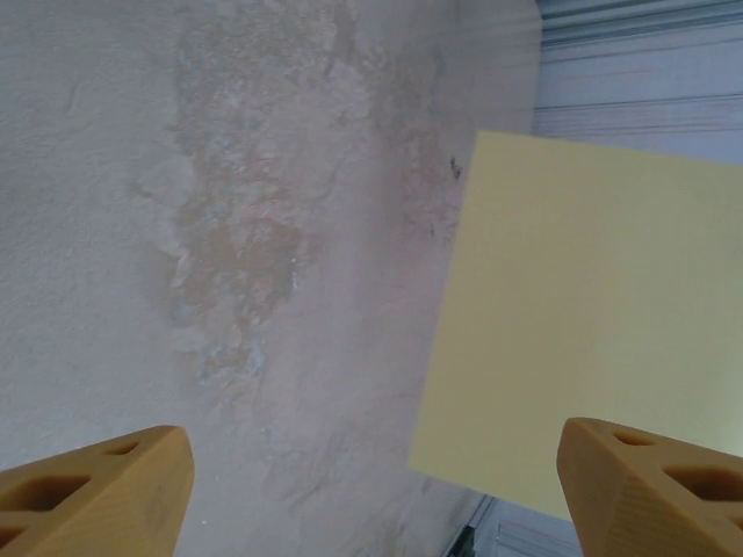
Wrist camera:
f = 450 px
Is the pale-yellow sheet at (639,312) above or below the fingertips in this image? Above.
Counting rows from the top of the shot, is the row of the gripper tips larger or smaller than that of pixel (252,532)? Smaller.
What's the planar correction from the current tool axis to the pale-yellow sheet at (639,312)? Right 13.8 centimeters, down 4.6 centimeters.
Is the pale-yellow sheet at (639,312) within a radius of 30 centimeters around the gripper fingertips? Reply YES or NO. YES.
